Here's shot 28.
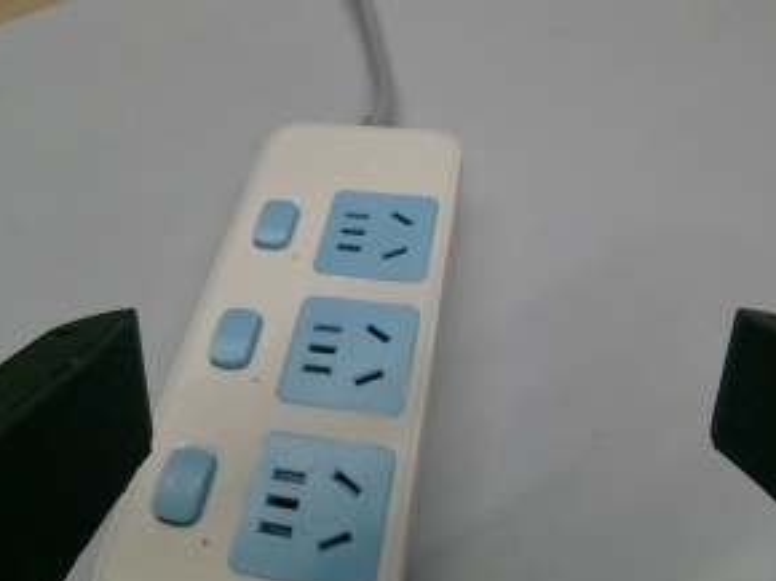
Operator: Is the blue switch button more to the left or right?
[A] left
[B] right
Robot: A
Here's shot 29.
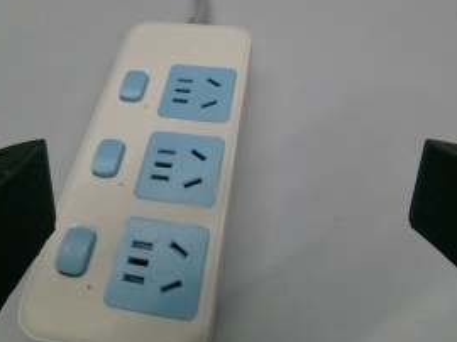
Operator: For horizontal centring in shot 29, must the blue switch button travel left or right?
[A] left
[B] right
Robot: B
